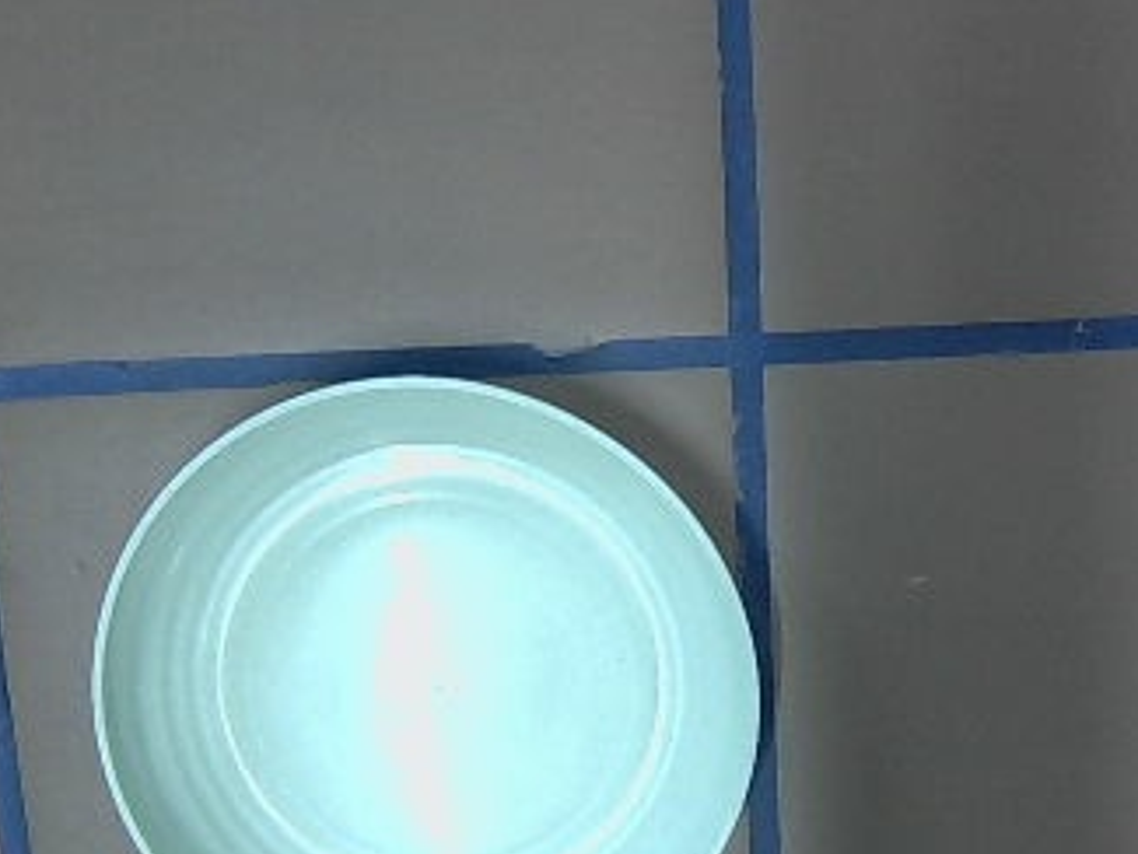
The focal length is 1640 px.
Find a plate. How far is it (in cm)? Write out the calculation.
Position in the image: (421, 698)
Endpoints: (120, 564), (737, 822)
Size in pixels = √((737 − 120)² + (822 − 564)²) = 669 px
True size ≈ 19.9 cm
Depth = focal length × true size ÷ size in pixels = 1640 × 19.9 ÷ 669 = 48.8 cm
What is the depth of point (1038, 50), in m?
0.477
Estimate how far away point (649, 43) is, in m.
0.477
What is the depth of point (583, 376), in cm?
49.5
